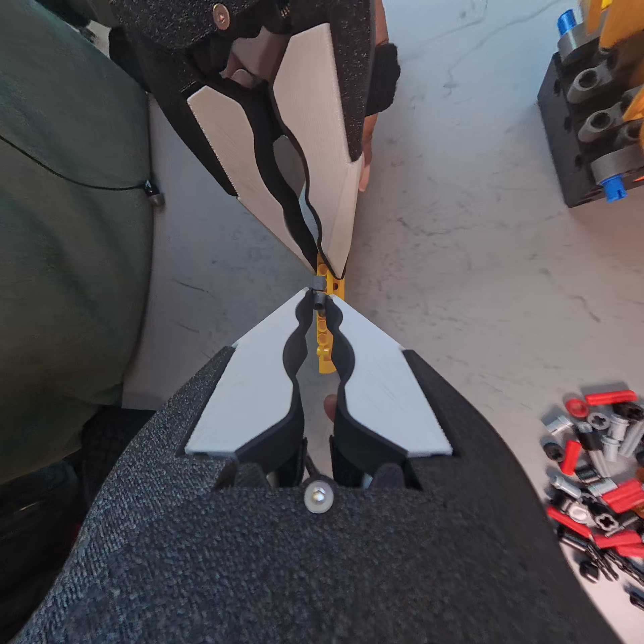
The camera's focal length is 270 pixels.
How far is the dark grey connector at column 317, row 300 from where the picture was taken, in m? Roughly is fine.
Roughly 0.14 meters from the viewpoint.

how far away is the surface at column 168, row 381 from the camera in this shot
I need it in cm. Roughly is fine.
Depth: 26 centimeters.

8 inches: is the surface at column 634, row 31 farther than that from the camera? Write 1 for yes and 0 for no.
0

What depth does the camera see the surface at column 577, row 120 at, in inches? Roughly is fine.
The depth is 4 inches.

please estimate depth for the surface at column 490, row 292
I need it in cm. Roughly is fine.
Around 14 centimeters.

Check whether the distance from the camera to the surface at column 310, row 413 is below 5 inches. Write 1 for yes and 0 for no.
0

